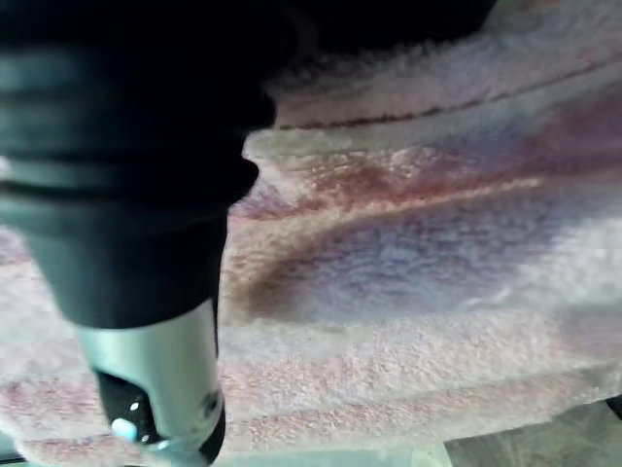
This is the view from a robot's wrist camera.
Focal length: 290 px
**How far does the camera sit from pixel (x=503, y=87)?**
The depth is 8.3 cm.

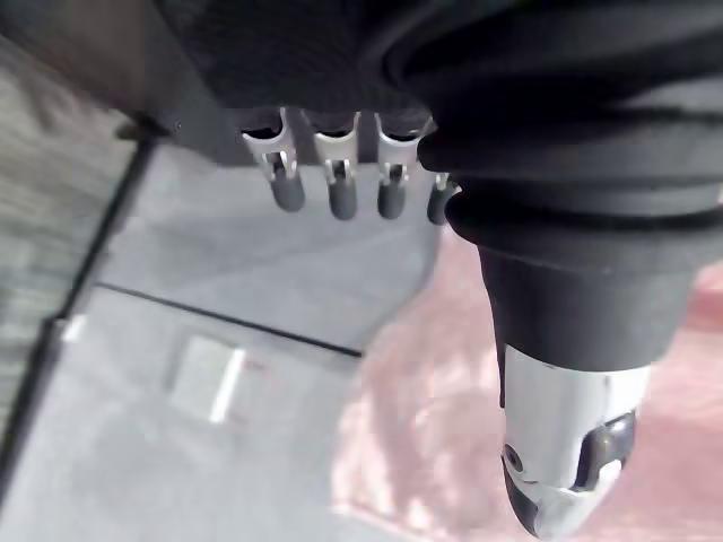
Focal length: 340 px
**How far does the camera sit from pixel (x=559, y=407)?**
The depth is 6.6 cm.

